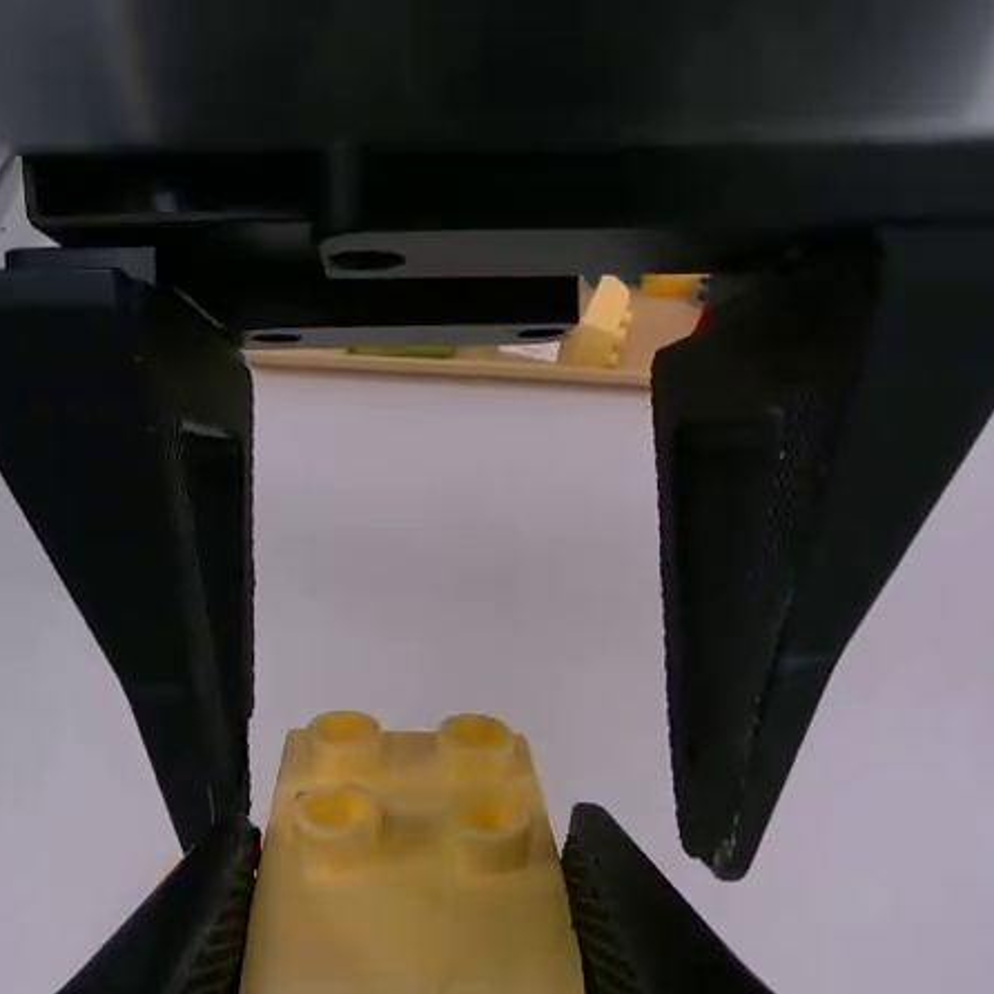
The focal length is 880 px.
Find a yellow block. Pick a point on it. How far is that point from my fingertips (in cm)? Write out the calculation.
Where the fingertips would meet: pixel (414, 861), depth: about 9.5 cm
Yellow block: pixel (408, 937), depth: about 8.2 cm
Forward = object depth - fingertip depth = 8.2 - 9.5 = -1.3 cm
Right of the fingertips: about -0.1 cm
Down from the fingertips: about 0.3 cm
Total distance = sqrt(forward^2 + right^2 + down^2) = sqrt((-1.3)^2 + (-0.1)^2 + 0.3^2) = 1.3 cm
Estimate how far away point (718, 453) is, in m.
0.12
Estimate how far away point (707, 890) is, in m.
0.33
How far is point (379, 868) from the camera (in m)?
0.09
